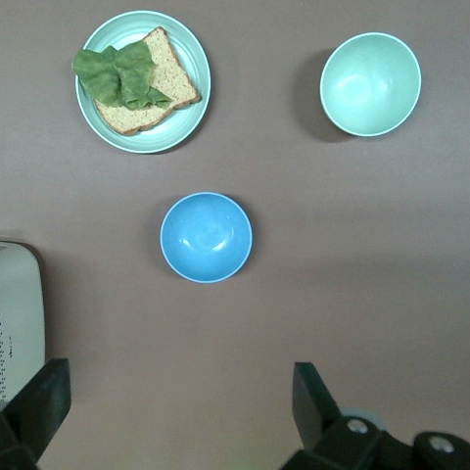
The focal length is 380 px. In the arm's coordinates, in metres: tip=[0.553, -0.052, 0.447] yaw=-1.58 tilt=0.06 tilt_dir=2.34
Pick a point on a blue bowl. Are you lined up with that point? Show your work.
Blue bowl: pixel (206, 237)
Where the gripper would land: (211, 242)
Gap right in the picture ≈ -0.009 m
Gap up in the picture ≈ 0.008 m
Picture right, in the arm's axes = (cos(yaw), sin(yaw)) = (cos(-1.58), sin(-1.58)) = (-0.009, -1.000)
Picture up, in the arm's axes = (-sin(yaw), cos(yaw)) = (1.000, -0.009)
Move = gap right × picture right + gap up × picture up = -0.009 × (-0.009, -1.000) + 0.008 × (1.000, -0.009) = (0.008, 0.009) m
Goal = tip + move = (0.553, -0.052) + (0.008, 0.009) = (0.561, -0.043) m
Length of the move = √(0.008² + 0.009²) = 0.012 m
Lined up (within 0.02 m)? 0.012 < 0.02, so yes
